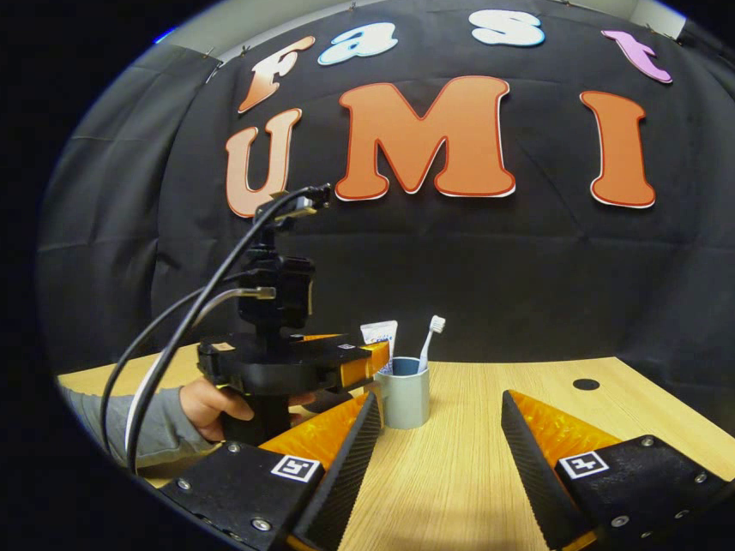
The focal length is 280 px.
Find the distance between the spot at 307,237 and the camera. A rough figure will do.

573 millimeters

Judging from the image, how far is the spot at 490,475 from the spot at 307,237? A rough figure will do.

555 millimeters

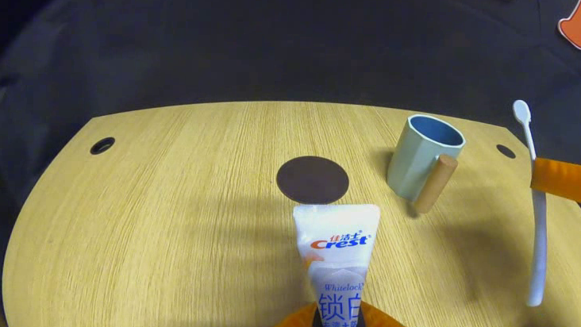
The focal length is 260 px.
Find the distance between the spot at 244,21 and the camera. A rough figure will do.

373 millimeters

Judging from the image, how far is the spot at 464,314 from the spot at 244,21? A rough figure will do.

579 millimeters

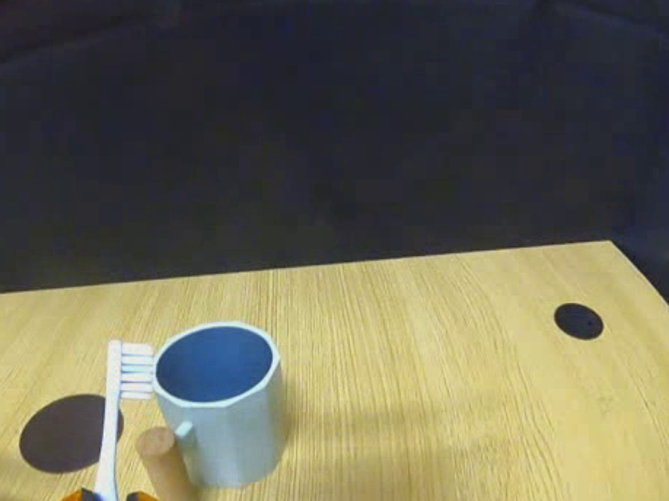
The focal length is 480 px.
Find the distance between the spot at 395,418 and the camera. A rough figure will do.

328 millimeters

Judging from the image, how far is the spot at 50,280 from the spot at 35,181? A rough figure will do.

156 millimeters

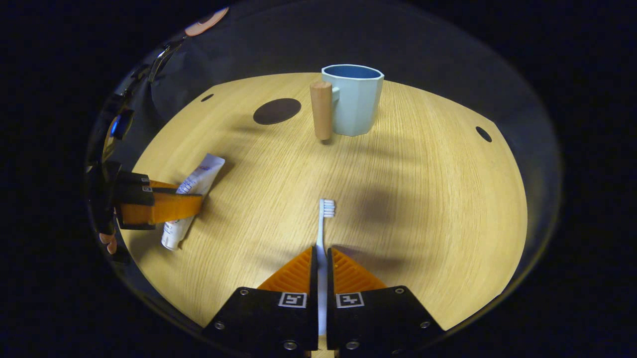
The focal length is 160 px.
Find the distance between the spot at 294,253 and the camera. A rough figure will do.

148 millimeters

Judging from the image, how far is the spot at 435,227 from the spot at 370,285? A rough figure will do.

124 millimeters

